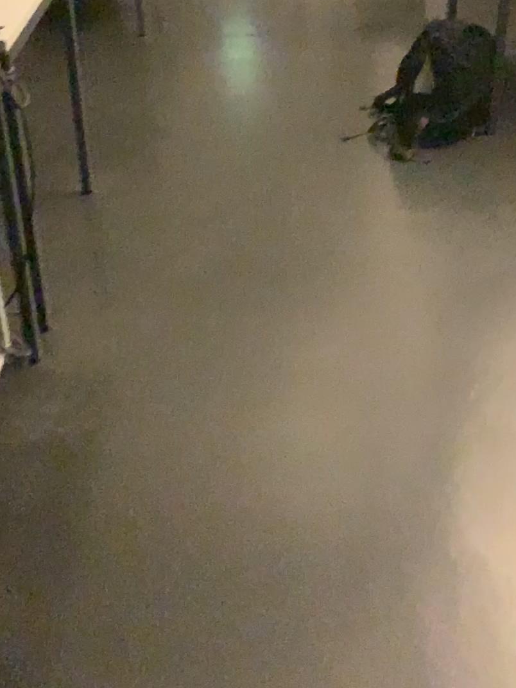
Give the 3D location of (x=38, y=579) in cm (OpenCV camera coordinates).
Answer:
(-39, 41, 182)

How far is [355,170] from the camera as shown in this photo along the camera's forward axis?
126 inches

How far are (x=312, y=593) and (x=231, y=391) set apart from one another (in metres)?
0.60

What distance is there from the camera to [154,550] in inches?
74.2

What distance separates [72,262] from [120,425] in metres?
0.74

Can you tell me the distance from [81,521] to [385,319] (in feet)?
3.08

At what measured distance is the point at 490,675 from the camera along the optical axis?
166 cm

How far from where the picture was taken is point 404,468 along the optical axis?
6.74 feet

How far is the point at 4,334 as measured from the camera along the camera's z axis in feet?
7.59

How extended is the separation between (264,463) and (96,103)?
2.14 metres

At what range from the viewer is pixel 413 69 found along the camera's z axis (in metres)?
3.25

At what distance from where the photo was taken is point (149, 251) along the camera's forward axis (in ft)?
9.17

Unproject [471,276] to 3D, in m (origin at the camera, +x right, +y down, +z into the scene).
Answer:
(0.56, -0.18, 2.66)

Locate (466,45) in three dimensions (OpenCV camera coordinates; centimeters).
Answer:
(68, -97, 325)

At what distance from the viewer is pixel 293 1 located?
4809 mm

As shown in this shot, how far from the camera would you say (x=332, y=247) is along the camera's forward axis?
110 inches
